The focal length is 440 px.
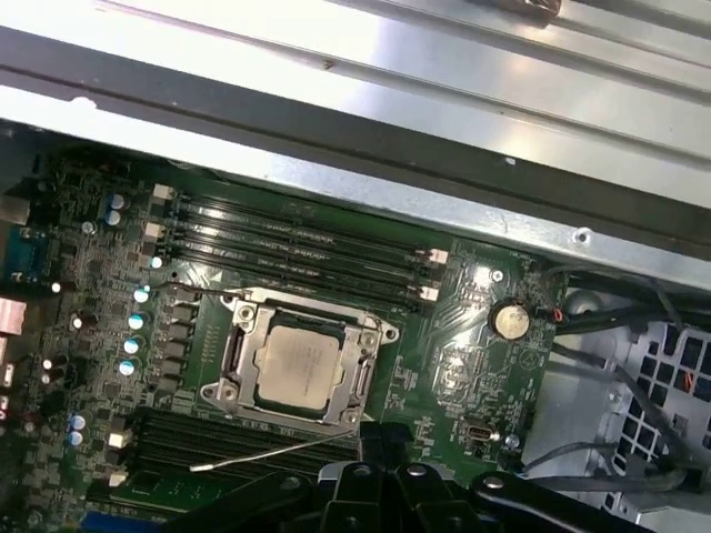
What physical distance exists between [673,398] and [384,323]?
16.7cm

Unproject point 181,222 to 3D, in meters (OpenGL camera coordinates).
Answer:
(-0.094, 0.028, -0.241)

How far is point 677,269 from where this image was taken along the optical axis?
4.16 inches

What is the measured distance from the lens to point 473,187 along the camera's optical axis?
0.331 ft

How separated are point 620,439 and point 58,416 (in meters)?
0.340

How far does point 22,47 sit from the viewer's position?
92 mm

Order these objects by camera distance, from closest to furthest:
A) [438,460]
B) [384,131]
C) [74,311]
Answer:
[384,131]
[74,311]
[438,460]

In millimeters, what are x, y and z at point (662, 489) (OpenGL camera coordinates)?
(137, -96, -193)

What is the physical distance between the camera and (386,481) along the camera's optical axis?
0.116m

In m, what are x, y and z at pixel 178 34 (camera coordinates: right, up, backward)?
(-0.103, 0.140, -0.255)

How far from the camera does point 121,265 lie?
9.64 inches

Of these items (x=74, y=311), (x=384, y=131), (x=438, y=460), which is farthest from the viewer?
(x=438, y=460)

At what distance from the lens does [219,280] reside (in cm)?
24.8

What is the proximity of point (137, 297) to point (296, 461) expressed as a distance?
0.130 metres

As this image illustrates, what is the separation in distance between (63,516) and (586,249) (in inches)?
12.13

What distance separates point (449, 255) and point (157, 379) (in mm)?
182

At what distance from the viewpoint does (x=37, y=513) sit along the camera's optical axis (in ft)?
0.832

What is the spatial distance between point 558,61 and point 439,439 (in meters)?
0.244

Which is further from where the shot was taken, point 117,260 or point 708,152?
point 708,152

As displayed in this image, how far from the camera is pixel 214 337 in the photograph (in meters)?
0.251

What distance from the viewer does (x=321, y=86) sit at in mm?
267

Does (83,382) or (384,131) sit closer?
(384,131)
